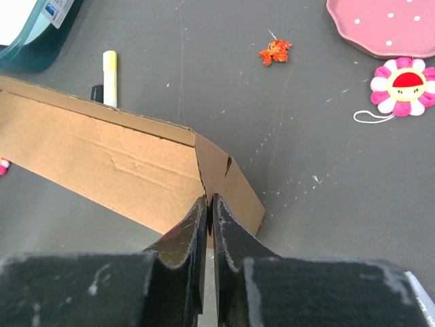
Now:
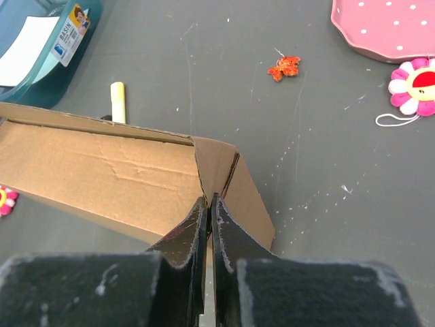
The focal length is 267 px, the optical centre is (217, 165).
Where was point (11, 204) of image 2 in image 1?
[6, 164]
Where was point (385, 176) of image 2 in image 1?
[354, 171]
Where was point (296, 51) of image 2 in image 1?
[288, 35]
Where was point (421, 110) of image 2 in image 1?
[396, 110]
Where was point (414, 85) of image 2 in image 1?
[394, 85]
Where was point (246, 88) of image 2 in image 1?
[236, 70]
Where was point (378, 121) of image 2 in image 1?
[356, 117]
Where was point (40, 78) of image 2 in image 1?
[32, 39]
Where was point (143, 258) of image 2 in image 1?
on the gripper
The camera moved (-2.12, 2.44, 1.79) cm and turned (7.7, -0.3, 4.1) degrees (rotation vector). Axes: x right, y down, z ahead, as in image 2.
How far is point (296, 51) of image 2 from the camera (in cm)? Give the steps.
Match in image 1: (288, 35)
Lens distortion: small
Corrected for the turn = (288, 35) rotated by (-7.7, 0.3, -4.1) degrees = (278, 72)
Parallax in y = 72 - 51 = 21 px
Pixels from centre = 72 - 165 = -93 px
Depth = (focal length * move down - pixels from centre * move ahead) / parallax = (267 * 2.44 - (-93) * 1.79) / 21 = (651.48 - (-166.47)) / 21 = 817.95 / 21 = 39.0 cm
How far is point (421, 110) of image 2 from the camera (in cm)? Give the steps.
Match in image 1: (396, 110)
Lens distortion: small
Corrected for the turn = (396, 110) rotated by (-7.7, 0.3, -4.1) degrees = (391, 134)
Parallax in x = 391 - 421 = -30 px
Pixels from centre = 391 - 217 = 174 px
Depth = (focal length * move right - pixels from centre * move ahead) / parallax = (267 * (-2.12) - 174 * 1.79) / (-30) = (-566.04 - 311.46) / (-30) = -877.5 / (-30) = 29.2 cm
